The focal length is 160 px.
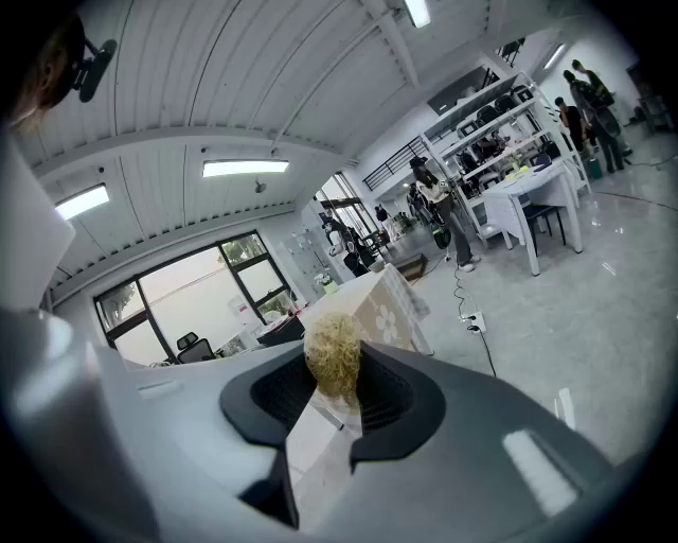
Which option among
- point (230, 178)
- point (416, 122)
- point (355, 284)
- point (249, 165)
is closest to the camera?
point (355, 284)

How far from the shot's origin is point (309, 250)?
133.80 inches

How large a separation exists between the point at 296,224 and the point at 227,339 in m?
3.050

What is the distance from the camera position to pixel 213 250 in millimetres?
2699

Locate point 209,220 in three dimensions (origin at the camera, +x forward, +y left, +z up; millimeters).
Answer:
(2478, 2405, 820)

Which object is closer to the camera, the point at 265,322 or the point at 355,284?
the point at 355,284

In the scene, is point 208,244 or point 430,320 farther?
point 208,244

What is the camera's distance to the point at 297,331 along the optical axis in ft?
2.106

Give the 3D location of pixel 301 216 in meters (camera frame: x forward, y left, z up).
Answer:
(4.278, 0.994, 1.301)

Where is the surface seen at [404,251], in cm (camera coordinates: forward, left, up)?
(350.7, -153.8, 27.4)

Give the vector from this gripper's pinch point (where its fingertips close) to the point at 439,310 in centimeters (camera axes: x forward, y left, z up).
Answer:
(133.1, -104.7, -42.2)

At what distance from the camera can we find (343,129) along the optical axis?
2386mm

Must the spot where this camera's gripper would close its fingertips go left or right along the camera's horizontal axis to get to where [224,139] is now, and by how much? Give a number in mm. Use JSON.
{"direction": "left", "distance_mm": 1190}

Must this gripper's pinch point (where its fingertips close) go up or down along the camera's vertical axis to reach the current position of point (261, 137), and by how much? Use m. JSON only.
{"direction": "up", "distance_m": 1.592}

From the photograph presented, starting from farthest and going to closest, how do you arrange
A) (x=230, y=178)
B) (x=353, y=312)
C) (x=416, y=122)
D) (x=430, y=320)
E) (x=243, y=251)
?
(x=416, y=122)
(x=243, y=251)
(x=230, y=178)
(x=430, y=320)
(x=353, y=312)

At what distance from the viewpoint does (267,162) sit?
1.775 metres

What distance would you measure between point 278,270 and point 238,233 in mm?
1190

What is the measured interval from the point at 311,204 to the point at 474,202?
4187mm

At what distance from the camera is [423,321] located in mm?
1434

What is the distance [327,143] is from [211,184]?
2.116 m

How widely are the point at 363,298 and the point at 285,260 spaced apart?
9.120 ft

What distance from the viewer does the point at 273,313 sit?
3018 mm

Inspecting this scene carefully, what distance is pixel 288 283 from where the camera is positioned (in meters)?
3.506

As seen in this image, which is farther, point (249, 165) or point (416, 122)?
point (416, 122)

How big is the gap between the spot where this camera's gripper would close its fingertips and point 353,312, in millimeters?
515

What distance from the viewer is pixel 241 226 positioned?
120.35 inches

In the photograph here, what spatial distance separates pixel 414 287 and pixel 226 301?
321.9 cm
